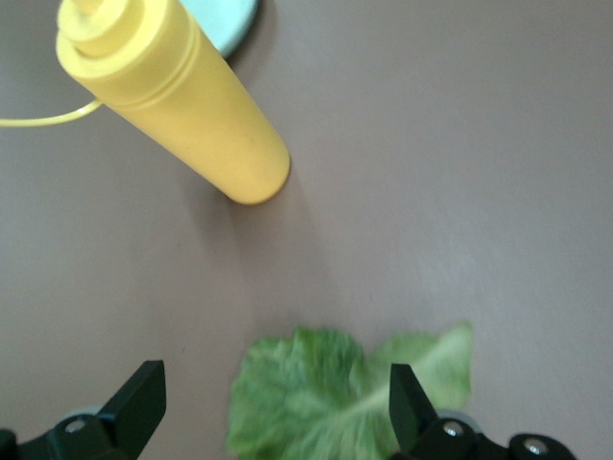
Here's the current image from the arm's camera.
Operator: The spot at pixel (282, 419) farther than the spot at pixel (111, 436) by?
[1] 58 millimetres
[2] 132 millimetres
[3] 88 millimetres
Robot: [2] 132 millimetres
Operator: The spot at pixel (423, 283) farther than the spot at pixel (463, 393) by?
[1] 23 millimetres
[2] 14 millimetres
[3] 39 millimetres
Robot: [3] 39 millimetres
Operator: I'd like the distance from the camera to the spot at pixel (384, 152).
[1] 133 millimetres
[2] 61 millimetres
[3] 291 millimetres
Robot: [3] 291 millimetres
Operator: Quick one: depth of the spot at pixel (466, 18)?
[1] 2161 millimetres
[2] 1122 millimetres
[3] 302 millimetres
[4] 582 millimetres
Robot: [3] 302 millimetres
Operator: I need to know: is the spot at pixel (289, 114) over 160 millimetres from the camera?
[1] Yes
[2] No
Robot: [1] Yes
